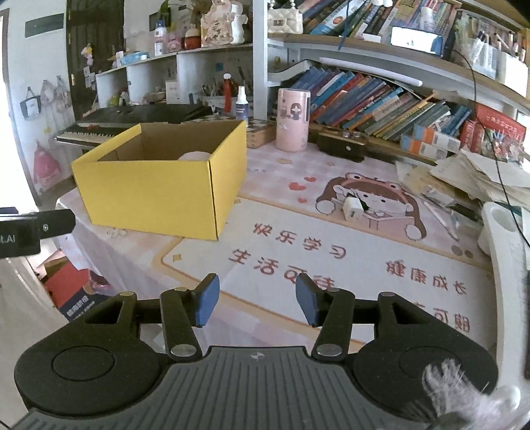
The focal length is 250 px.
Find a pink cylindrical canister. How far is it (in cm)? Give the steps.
Pixel: (292, 119)
Endpoints: (276, 119), (309, 121)
Apparent size = √((309 - 276)² + (121 - 119)²) = 33 px
Actual size ≈ 8.4 cm
Depth = focal length × actual size / apparent size = 250 × 8.4 / 33 = 63.6 cm
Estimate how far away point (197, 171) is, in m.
0.278
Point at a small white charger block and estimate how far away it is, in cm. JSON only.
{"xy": [352, 208], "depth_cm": 36.7}
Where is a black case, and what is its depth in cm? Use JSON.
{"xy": [341, 142], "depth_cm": 58.9}
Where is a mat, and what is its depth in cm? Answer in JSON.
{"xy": [331, 258], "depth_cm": 31.3}
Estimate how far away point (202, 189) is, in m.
0.292
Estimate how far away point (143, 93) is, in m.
1.128
